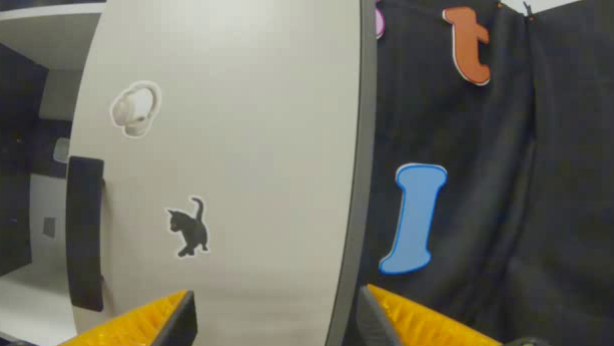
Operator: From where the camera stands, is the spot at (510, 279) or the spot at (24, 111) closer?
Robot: spot at (24, 111)
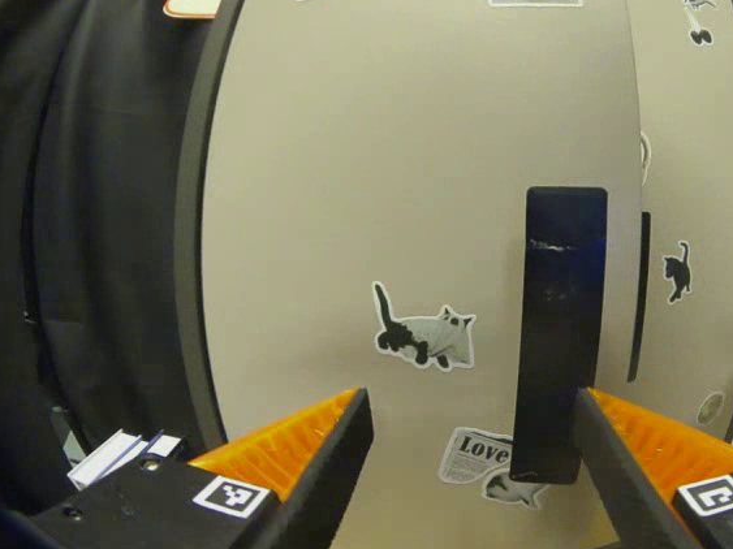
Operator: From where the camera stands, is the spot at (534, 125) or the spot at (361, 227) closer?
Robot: spot at (534, 125)
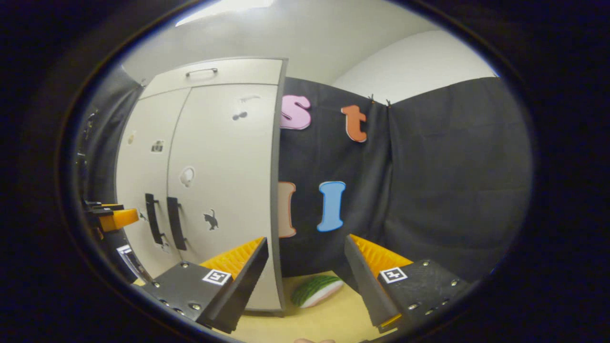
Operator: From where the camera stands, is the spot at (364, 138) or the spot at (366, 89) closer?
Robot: spot at (364, 138)
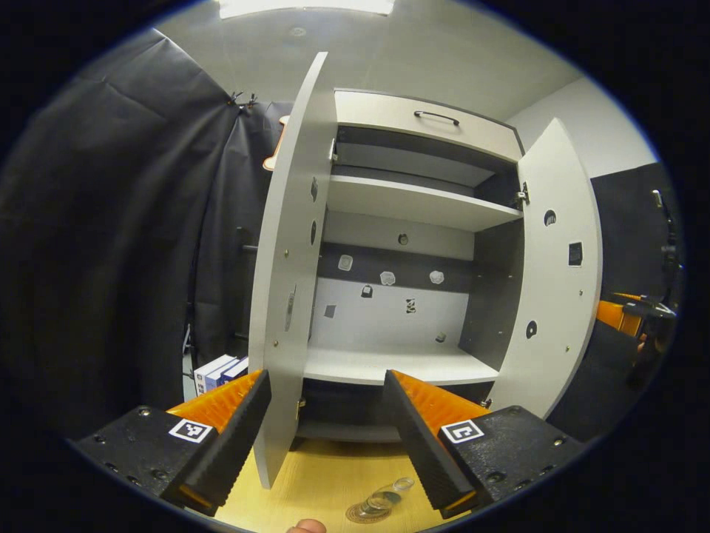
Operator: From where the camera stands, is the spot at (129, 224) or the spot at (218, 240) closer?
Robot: spot at (129, 224)
